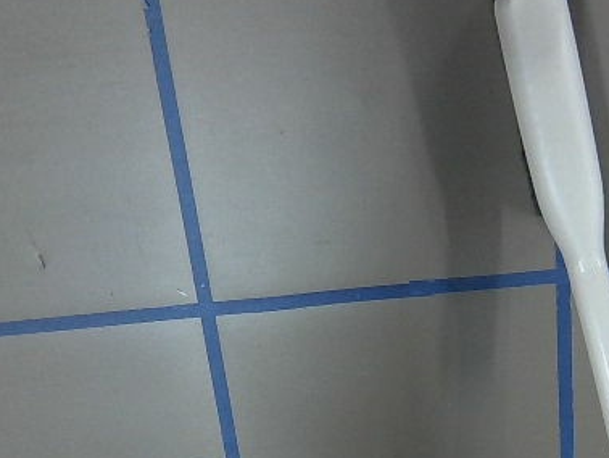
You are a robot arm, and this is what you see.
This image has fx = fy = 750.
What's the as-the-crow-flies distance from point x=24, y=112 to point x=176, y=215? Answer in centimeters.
~10.9 centimeters
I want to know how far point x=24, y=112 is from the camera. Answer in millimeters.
~494 millimeters
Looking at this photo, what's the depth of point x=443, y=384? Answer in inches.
~20.1 inches
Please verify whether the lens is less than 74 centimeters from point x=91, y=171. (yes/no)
yes
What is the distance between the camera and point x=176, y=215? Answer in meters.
~0.500 meters
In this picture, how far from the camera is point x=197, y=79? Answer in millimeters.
~476 millimeters
